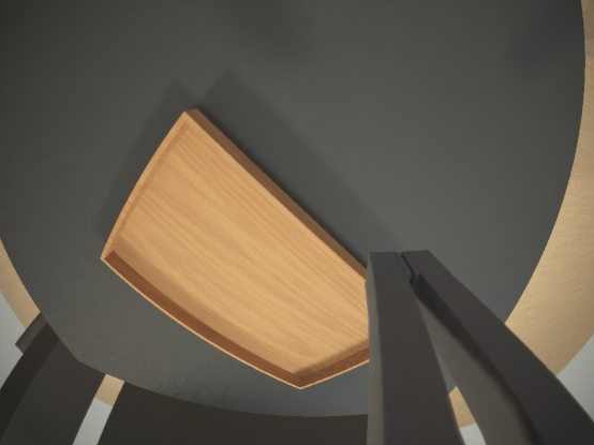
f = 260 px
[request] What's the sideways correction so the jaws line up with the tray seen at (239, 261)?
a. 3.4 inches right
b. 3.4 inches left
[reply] b
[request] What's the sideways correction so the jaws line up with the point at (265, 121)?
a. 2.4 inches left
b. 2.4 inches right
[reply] a
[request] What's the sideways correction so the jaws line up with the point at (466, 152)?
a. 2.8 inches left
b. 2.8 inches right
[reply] b
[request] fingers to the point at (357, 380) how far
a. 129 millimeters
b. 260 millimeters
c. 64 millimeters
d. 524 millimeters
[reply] b
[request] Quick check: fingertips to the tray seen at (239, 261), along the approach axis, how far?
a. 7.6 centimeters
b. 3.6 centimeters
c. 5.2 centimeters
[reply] a
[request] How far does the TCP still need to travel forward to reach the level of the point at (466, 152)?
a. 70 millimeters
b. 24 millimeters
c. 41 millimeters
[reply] a
